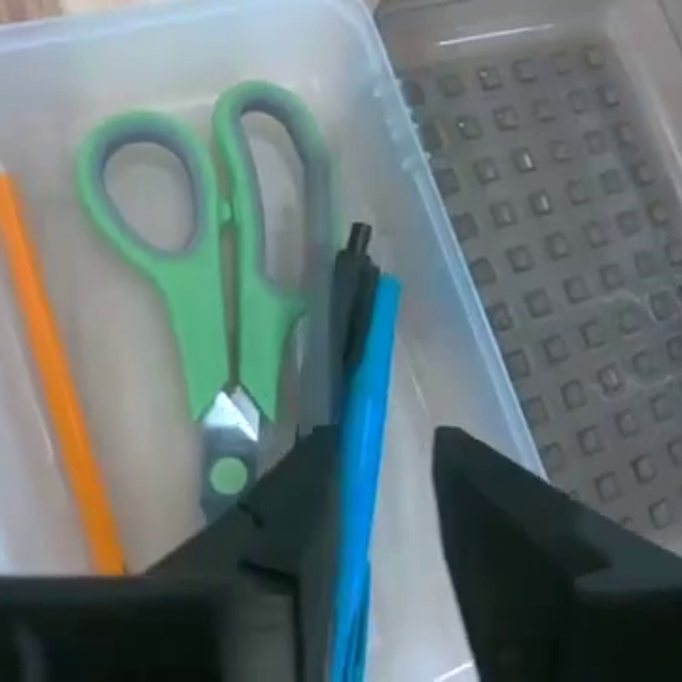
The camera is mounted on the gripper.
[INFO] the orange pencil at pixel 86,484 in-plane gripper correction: Left 7.5 centimetres and down 3.5 centimetres.
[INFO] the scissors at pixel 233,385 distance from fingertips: 7.6 centimetres.
